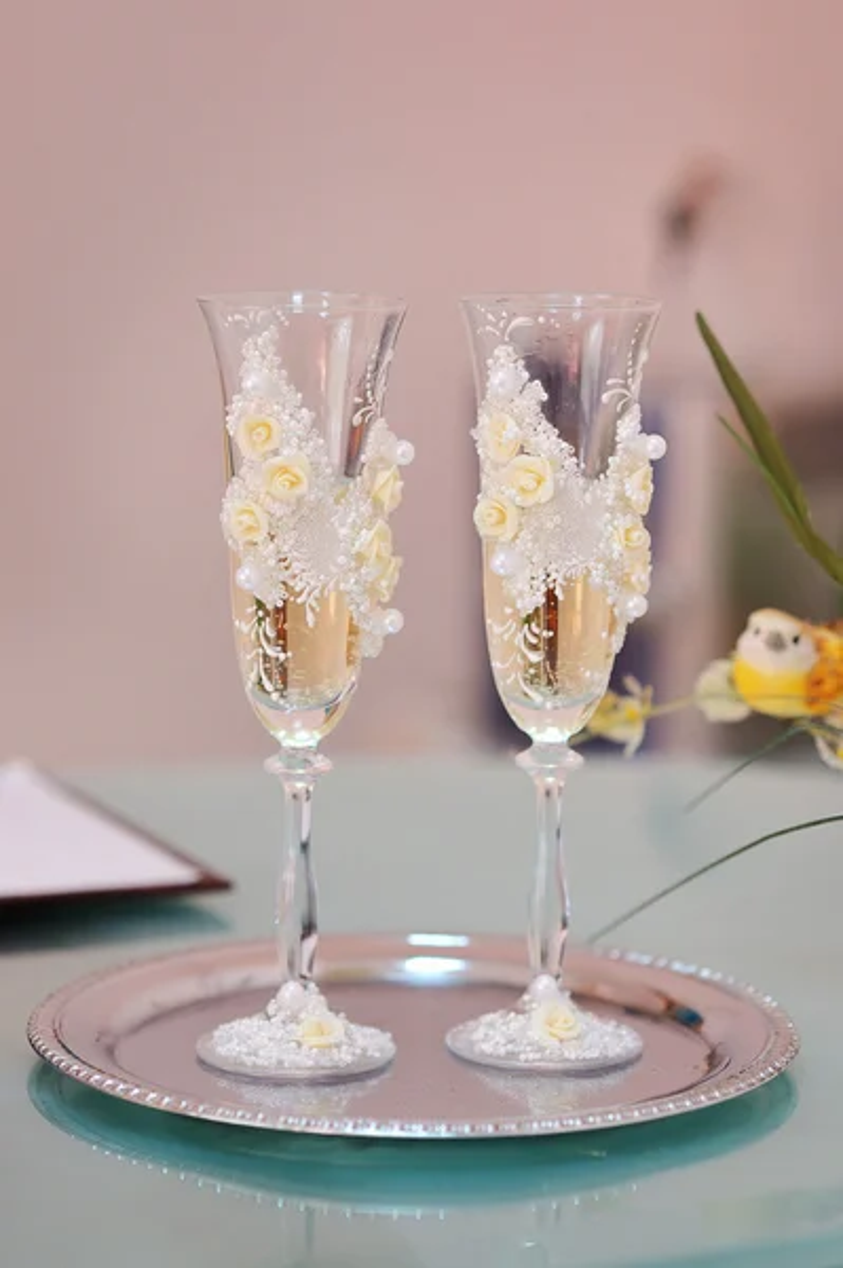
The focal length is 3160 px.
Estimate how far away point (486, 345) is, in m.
0.98
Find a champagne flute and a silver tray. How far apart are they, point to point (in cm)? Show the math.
Champagne flute: pixel (307, 603), depth ≈ 97.6 cm
Silver tray: pixel (421, 1011), depth ≈ 105.7 cm
Gap in the image plane ≈ 14.0 cm
Depth gap = 105.7 - 97.6 = 8.1 cm
Total distance = √(gap in the image plane² + depth gap²) = √(14.0² + 8.1²) = 16.2 cm
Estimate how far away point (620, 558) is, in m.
0.99
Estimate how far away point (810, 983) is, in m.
1.09
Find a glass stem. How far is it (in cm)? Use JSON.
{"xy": [548, 859], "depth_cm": 101.1}
